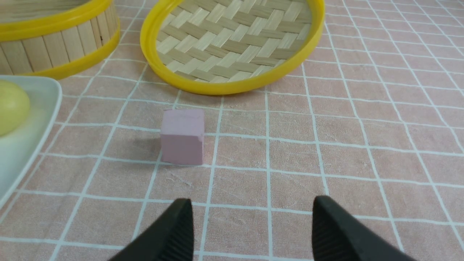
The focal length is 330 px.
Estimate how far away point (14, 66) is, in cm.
33.7
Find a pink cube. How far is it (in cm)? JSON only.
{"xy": [182, 124], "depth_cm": 27.2}
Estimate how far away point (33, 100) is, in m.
0.316
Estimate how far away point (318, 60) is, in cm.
43.1
